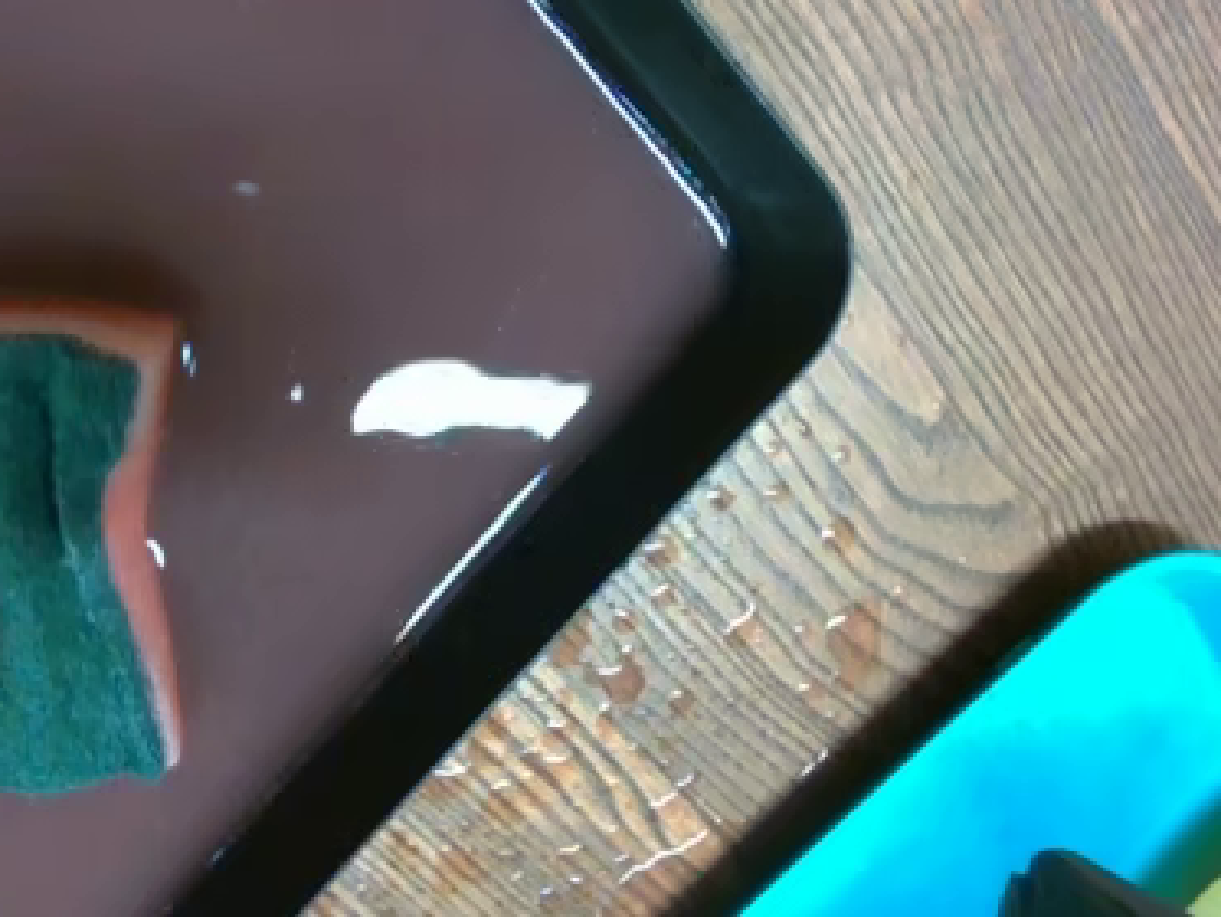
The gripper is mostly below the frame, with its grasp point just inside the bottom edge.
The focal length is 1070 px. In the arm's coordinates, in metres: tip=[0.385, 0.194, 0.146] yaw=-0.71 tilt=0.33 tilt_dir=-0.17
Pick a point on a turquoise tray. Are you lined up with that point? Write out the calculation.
Turquoise tray: pixel (1147, 748)
Where the gripper would land: (295, 489)
Offset right in the image ≈ 0.259 m
Offset up in the image ≈ -0.102 m
Image right, in the arm's axes = (cos(yaw), sin(yaw)) = (cos(-0.71), sin(-0.71)) = (0.758, -0.652)
Image up, in the arm's axes = (-sin(yaw), cos(yaw)) = (0.652, 0.758)
Move = offset right · image right + offset up · image up = 0.259 · (0.758, -0.652) + (-0.102) · (0.652, 0.758) = (0.130, -0.246) m
Goal = tip + move = (0.385, 0.194) + (0.130, -0.246) = (0.515, -0.052) m
Length of the move = √(0.130² + (-0.246)²) = 0.278 m
Lined up (within 0.02 m)? 0.278 ≥ 0.02, so no
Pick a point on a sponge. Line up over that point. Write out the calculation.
Sponge: pixel (18, 384)
Where the gripper would land: (295, 489)
Offset right in the image ≈ -0.049 m
Offset up in the image ≈ 0.029 m
Image right, in the arm's axes = (cos(yaw), sin(yaw)) = (cos(-0.71), sin(-0.71)) = (0.758, -0.652)
Image up, in the arm's axes = (-sin(yaw), cos(yaw)) = (0.652, 0.758)
Move = offset right · image right + offset up · image up = -0.049 · (0.758, -0.652) + 0.029 · (0.652, 0.758) = (-0.018, 0.054) m
Goal = tip + move = (0.385, 0.194) + (-0.018, 0.054) = (0.367, 0.248) m
Length of the move = √((-0.018)² + 0.054²) = 0.057 m
Lined up before the move (within 0.02 m)? 0.057 ≥ 0.02, so no
